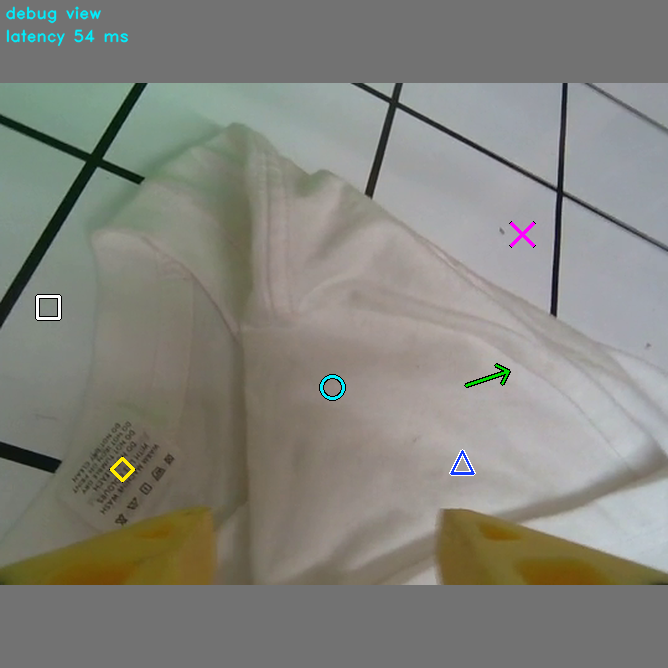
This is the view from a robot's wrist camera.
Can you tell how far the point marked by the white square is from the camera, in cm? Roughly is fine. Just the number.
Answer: 15
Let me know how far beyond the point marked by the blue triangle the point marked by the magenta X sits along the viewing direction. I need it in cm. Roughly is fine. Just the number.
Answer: 6
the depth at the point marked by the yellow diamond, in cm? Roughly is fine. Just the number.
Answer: 14
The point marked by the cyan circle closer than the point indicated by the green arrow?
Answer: Yes
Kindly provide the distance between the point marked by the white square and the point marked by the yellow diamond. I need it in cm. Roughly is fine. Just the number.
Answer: 5
